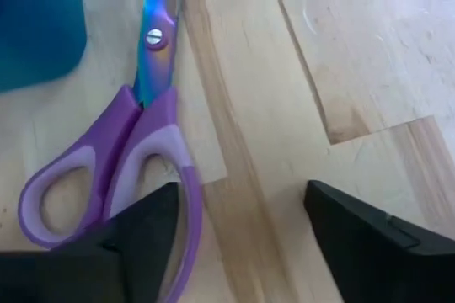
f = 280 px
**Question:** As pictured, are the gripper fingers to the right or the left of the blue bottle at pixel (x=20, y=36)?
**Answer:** right

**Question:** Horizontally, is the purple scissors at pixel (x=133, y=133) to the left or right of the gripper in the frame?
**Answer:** left

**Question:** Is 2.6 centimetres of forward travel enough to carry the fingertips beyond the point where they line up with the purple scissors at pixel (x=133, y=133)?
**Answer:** yes

